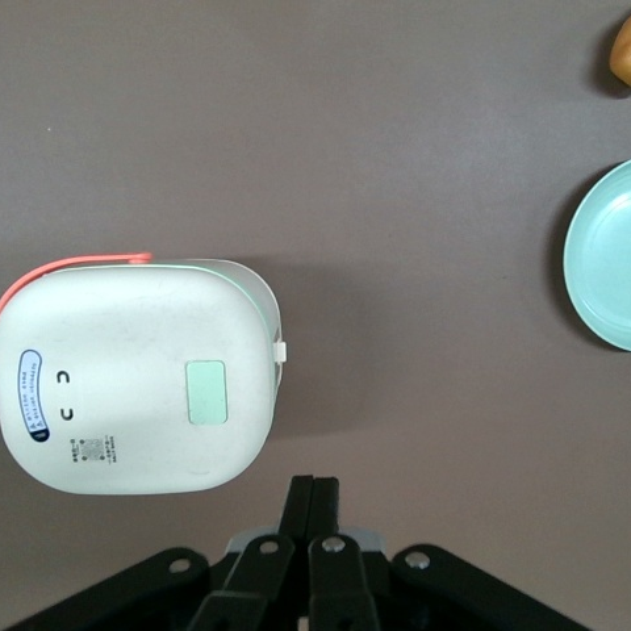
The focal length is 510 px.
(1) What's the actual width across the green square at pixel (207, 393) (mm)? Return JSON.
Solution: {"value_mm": 26}
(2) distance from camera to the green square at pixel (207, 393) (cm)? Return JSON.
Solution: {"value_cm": 33.5}
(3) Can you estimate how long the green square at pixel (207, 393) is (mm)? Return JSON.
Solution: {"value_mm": 44}
